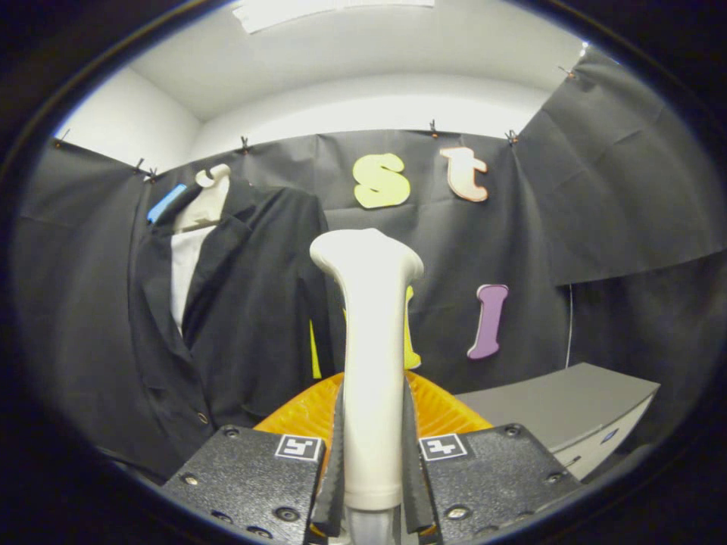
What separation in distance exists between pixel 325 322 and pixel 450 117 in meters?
1.12

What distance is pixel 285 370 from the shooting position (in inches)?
10.55

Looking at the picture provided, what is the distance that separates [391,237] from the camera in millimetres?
754

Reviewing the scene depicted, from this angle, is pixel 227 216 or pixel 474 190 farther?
pixel 474 190

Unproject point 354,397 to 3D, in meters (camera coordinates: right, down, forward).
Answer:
(-0.006, 0.072, 0.107)

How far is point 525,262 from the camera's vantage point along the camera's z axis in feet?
2.42

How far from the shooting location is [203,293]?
29.0 cm

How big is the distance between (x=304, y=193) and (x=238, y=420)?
0.41 metres

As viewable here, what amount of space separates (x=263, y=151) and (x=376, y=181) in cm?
54.3

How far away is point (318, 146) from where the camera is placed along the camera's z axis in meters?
0.85

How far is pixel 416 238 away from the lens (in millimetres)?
760

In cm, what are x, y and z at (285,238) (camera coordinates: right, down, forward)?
(-10.9, -5.4, 32.5)

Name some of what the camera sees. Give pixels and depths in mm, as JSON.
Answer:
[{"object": "jacket", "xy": [241, 303], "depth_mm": 290}, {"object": "orange tray", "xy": [442, 413], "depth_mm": 91}, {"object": "steamer", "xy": [370, 341], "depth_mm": 127}]

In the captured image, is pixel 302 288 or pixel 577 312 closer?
pixel 302 288

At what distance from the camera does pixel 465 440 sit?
0.201 ft

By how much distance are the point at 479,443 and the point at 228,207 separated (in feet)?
1.34

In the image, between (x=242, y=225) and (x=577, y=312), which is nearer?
(x=242, y=225)

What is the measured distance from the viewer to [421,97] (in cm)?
90.3
